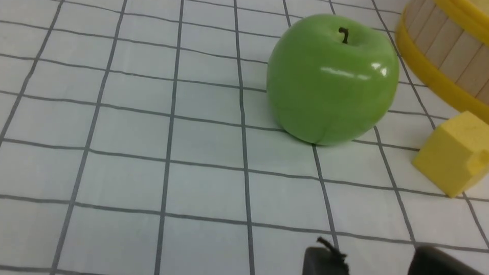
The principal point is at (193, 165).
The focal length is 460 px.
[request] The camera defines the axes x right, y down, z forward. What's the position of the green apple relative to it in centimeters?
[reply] 7.9, -5.9, 26.2
